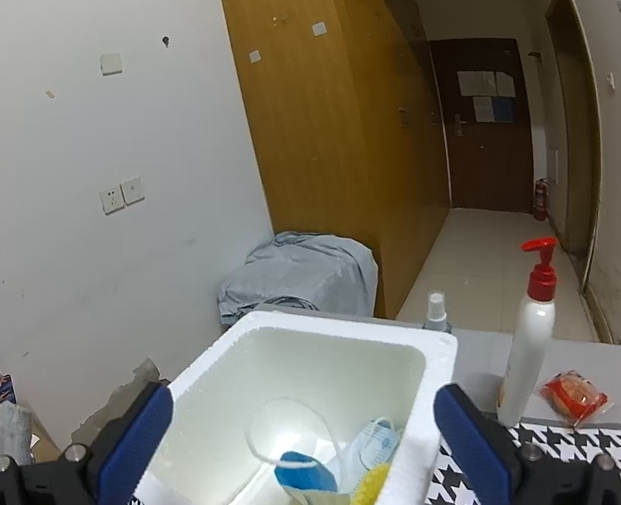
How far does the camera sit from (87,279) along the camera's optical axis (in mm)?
864

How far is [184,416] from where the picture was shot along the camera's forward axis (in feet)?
0.582

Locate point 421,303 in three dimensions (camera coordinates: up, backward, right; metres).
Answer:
(-0.299, -1.838, 0.688)

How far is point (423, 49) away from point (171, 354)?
3375mm

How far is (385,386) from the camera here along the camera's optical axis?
0.205 m

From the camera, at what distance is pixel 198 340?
1285mm

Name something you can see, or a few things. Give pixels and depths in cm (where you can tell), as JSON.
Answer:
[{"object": "red packet", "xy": [575, 397]}, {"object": "pump bottle", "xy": [529, 340], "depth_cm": 21.6}, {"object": "blue face mask", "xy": [373, 450]}, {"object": "box", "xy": [410, 473], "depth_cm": 10.4}]

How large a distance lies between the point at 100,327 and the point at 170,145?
75.1 cm

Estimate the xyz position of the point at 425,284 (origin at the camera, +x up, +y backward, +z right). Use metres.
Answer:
(-0.201, -2.035, 0.789)

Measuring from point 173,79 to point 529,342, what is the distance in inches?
56.33

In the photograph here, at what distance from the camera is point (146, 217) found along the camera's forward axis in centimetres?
106.6

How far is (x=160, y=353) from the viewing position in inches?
43.83

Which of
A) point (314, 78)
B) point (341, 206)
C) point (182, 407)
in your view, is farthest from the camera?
point (341, 206)

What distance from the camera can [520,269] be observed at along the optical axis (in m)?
1.967

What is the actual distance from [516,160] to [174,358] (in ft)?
12.180

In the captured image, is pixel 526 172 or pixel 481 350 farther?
pixel 526 172

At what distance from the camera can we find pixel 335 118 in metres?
1.278

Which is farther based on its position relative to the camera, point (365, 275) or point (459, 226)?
point (459, 226)
